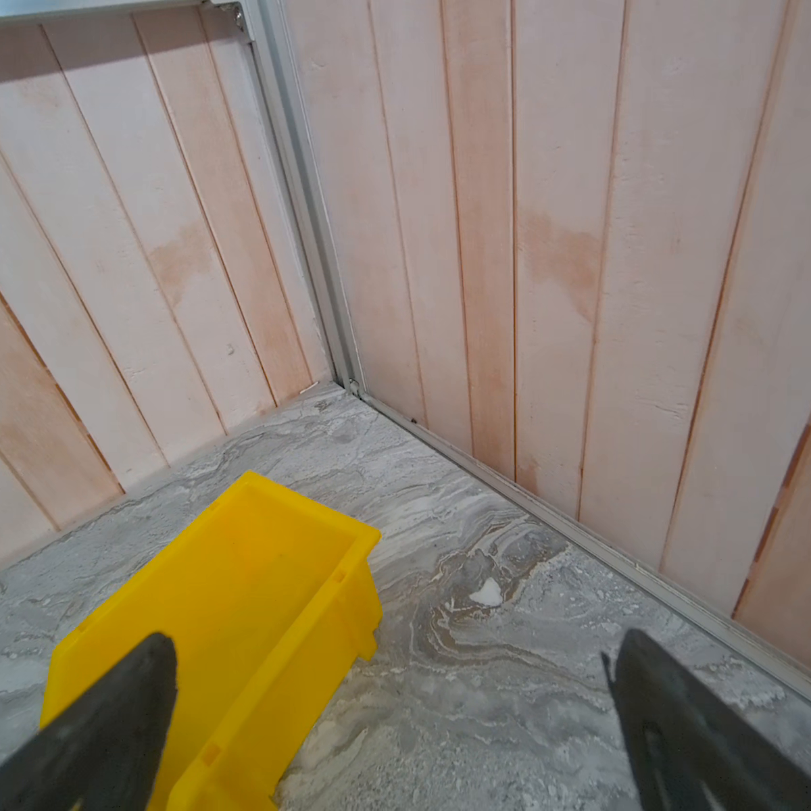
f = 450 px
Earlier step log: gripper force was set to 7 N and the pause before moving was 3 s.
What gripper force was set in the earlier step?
The gripper force was set to 7 N.
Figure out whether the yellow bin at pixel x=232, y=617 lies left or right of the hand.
Left.
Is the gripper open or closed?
The gripper is open, with its two fingers wide apart.
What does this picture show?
It shows a robot gripper's view of an empty-looking yellow plastic bin on a grey marbled surface, enclosed by pale plank-patterned walls.
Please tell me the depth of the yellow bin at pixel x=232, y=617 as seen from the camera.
33.2cm.
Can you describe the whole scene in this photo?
A bright yellow, open-topped plastic bin sits on a grey, marble-patterned surface in a corner. Two walls of pale pinkish wood-look planks meet behind it, with metal framing along the corner and the base of the right wall. Two dark, blurry gripper fingers show at the bottom of the view.
